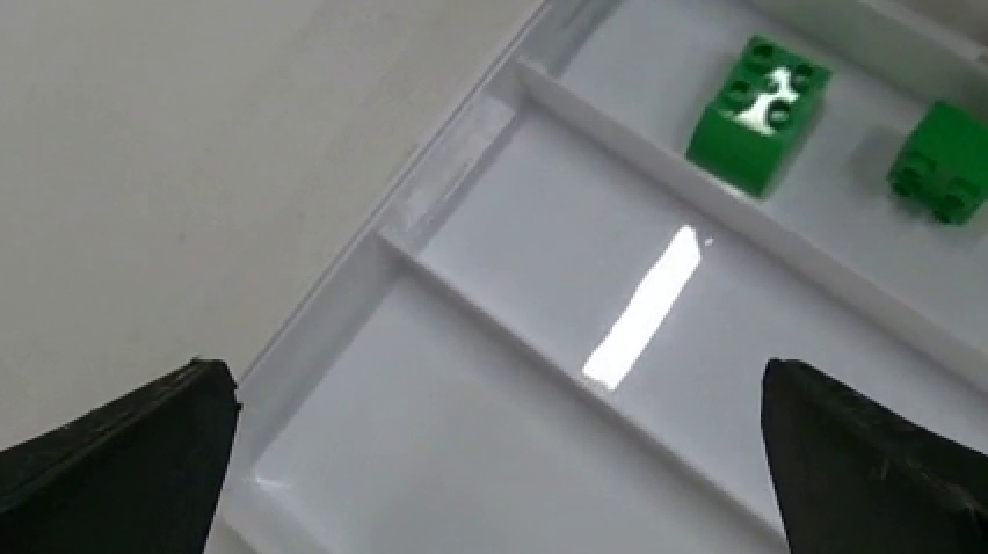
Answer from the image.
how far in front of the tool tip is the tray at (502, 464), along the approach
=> 7.0cm ahead.
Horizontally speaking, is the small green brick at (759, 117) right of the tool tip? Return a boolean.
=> True
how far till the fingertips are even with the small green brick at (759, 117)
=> About 16.2cm.
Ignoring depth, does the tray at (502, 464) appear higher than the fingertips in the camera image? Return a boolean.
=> False.
